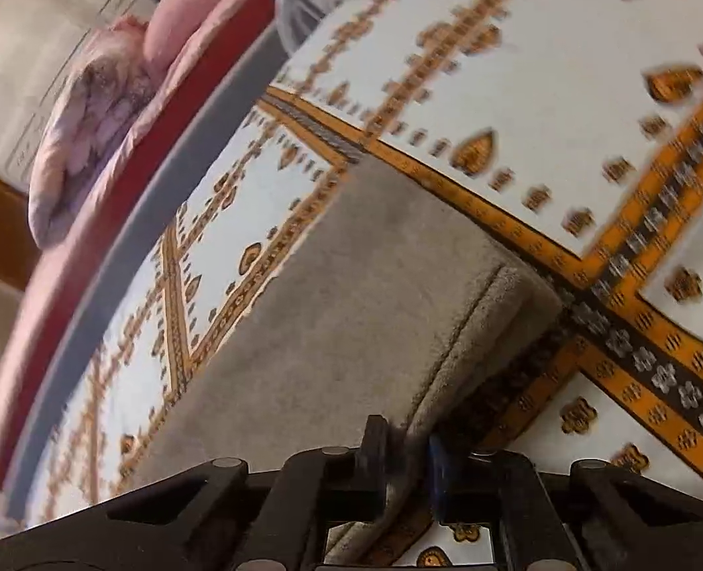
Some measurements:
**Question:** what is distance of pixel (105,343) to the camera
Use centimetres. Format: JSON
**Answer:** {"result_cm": 62.9}

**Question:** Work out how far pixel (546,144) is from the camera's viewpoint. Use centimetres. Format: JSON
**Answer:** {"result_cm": 20.6}

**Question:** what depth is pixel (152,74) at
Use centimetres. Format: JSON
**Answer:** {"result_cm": 119.6}

